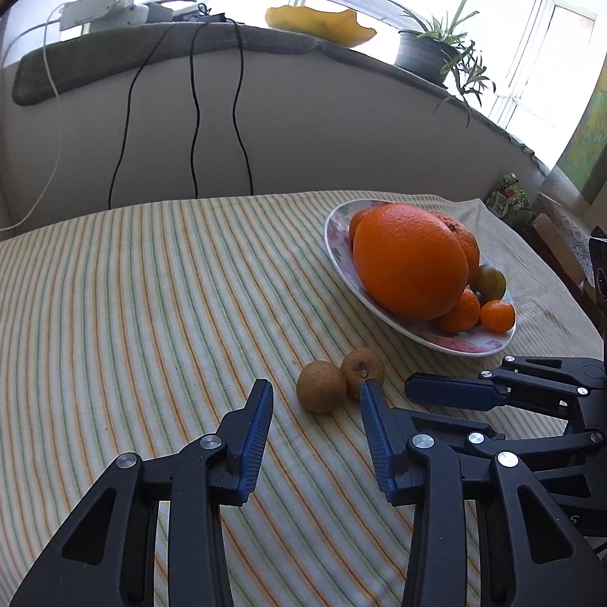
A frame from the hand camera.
1. Which direction, right or left, gets the flowered plate at [475, 342] over to the striped cloth at [101, 336]?
left
2. Is the small brown longan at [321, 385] narrow enough to grasp if the fingers open to 0.05m?
Yes
3. which way does the small brown longan need to move to get to the striped cloth at [101, 336]? left or right?
left
